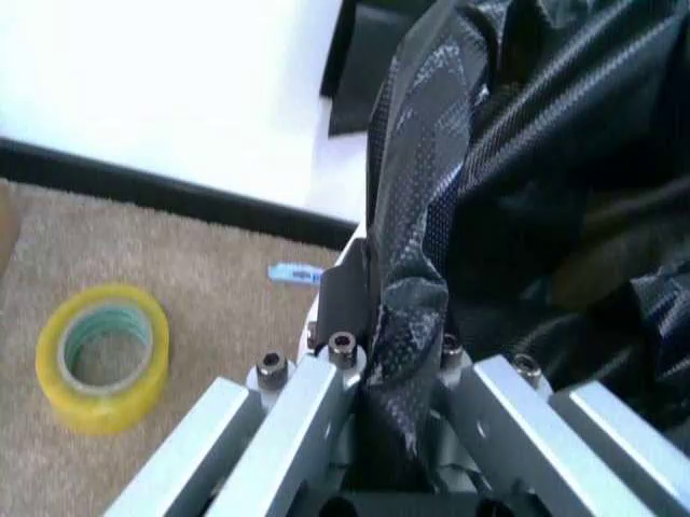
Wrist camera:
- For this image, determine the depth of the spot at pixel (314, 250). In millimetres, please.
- 600 mm
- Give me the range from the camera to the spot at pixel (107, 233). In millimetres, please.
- 475 mm
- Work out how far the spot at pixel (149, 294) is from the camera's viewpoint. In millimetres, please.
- 459 mm
